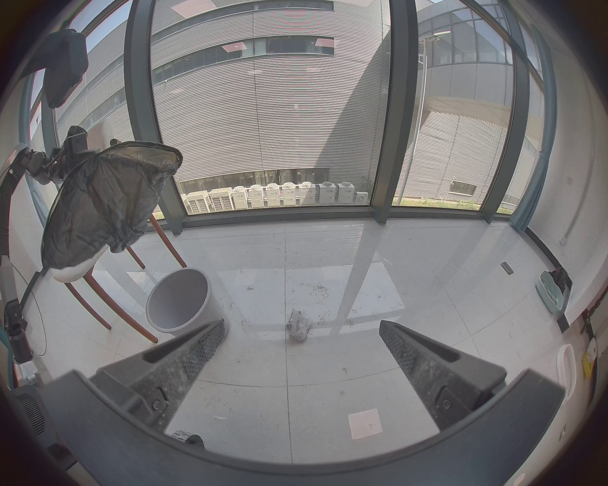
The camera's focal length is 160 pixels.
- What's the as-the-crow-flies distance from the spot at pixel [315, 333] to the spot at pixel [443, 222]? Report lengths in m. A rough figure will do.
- Approximately 1.38 m.
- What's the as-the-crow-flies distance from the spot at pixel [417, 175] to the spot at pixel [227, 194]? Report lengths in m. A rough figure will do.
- Approximately 1.38 m.
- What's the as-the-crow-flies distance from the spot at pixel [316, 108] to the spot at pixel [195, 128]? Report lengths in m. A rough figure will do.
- Approximately 0.71 m.
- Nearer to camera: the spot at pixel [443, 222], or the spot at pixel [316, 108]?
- The spot at pixel [316, 108] is the nearer one.
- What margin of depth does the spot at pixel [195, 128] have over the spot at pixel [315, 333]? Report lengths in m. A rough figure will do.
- Something like 0.16 m.
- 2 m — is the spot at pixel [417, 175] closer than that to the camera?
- yes
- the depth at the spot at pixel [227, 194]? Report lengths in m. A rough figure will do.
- 1.03 m from the camera.
